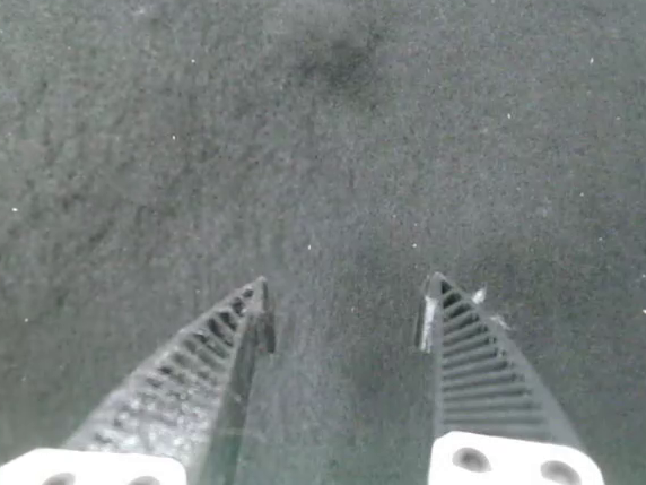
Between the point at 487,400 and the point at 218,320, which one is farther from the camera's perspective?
the point at 218,320

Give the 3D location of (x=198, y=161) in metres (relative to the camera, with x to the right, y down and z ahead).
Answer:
(-0.041, -0.027, 0.167)

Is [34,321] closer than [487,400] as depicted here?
No

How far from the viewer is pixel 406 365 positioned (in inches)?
5.88

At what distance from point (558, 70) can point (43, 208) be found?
0.172 meters

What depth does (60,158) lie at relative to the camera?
6.76 inches

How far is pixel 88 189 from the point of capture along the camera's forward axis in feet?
0.553

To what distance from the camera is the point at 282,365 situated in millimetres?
152

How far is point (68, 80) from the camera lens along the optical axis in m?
0.178

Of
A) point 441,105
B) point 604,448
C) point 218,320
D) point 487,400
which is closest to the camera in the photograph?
point 487,400

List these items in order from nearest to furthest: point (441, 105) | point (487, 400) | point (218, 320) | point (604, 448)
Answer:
point (487, 400) < point (218, 320) < point (604, 448) < point (441, 105)

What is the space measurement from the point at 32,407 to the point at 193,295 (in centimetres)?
5.9

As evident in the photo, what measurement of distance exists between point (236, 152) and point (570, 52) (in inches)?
4.41

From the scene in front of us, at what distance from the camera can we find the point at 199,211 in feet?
0.536

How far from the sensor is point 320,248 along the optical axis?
0.158 m

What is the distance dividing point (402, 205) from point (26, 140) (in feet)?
0.421

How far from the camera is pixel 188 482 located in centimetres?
7.6

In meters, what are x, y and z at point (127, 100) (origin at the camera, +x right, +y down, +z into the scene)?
(-0.067, -0.049, 0.174)

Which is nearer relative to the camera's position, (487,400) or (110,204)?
(487,400)

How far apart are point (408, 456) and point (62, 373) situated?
105 millimetres

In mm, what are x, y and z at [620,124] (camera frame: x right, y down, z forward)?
(92, -36, 158)

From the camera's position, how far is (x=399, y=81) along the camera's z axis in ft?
0.547

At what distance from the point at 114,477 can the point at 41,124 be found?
5.57 inches
